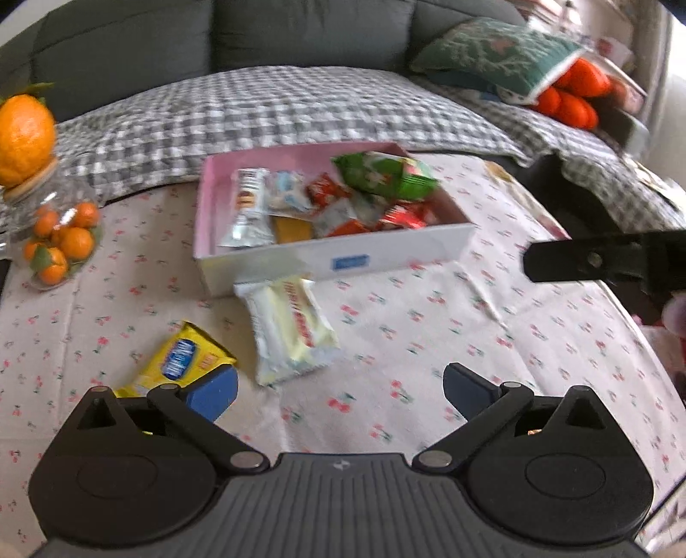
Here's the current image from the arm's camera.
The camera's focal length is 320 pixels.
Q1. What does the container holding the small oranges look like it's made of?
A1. Clear glass or plastic

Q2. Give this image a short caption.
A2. Gripper over table with snack packets

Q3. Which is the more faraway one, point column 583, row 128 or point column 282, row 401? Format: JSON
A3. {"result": "point column 583, row 128"}

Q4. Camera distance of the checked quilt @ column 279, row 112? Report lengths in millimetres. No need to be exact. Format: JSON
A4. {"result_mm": 399}

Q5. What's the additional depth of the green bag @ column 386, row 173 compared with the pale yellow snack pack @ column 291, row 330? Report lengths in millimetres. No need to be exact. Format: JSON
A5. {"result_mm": 54}

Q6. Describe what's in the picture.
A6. A black gripper reaches over a floral-covered table with two loose packets, an open pink and white box of snacks and a jar of oranges, with a sofa draped in checked fabric behind.

